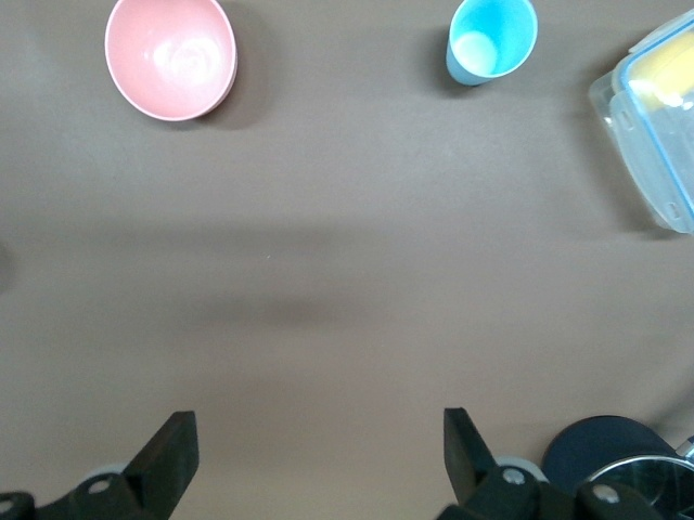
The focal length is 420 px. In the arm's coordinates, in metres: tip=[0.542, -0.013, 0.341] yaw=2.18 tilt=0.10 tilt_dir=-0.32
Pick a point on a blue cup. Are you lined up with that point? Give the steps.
Blue cup: pixel (492, 35)
Where the gripper would land: (361, 261)
Error right in the image: about 0.141 m
Error up in the image: about 0.241 m
Image right, in the arm's axes = (cos(yaw), sin(yaw)) = (cos(2.18), sin(2.18)) = (-0.572, 0.820)
Image up, in the arm's axes = (-sin(yaw), cos(yaw)) = (-0.820, -0.572)
Move = error right * image right + error up * image up = 0.141 * (-0.572, 0.820) + 0.241 * (-0.820, -0.572) = (-0.278, -0.022) m
Goal = tip + move = (0.542, -0.013) + (-0.278, -0.022) = (0.264, -0.035) m
Distance to move = sqrt((-0.278)^2 + (-0.022)^2) = 0.279 m
Lined up (within 0.02 m)? 0.279 >= 0.02, so no
